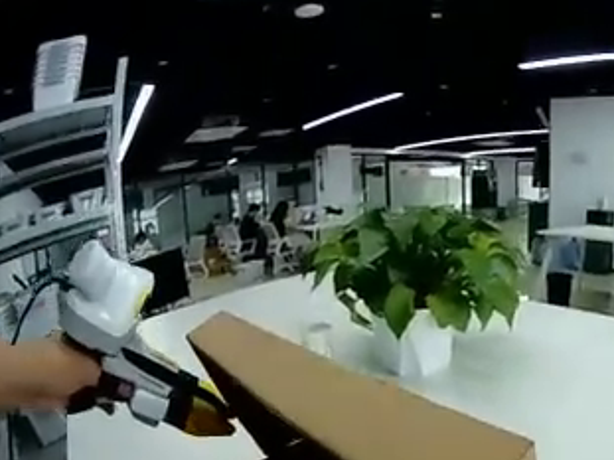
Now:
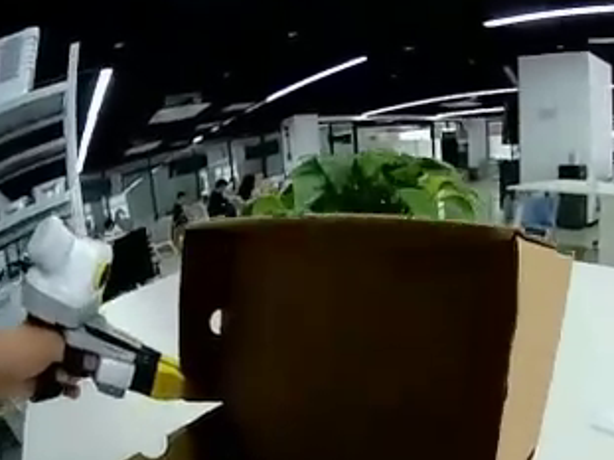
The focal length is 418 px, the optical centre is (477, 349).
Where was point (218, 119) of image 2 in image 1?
[254, 143]
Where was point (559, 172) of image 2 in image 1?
[587, 218]
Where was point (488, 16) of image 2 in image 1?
[523, 59]
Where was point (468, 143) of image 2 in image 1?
[498, 181]
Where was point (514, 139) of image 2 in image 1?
[544, 181]
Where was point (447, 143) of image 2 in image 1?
[477, 181]
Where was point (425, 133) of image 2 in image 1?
[456, 170]
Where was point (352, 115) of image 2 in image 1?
[385, 148]
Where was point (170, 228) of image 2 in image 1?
[202, 248]
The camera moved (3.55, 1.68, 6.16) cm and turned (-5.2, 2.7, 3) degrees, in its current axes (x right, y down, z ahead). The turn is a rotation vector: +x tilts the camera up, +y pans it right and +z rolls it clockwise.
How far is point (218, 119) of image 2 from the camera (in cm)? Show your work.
Match in image 1: (254, 143)
Lens distortion: too large to triangulate
Estimated depth ≈ 488.7 cm
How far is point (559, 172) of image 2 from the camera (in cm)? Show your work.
Match in image 1: (587, 218)
Lens distortion: too large to triangulate
Estimated depth ≈ 499.3 cm
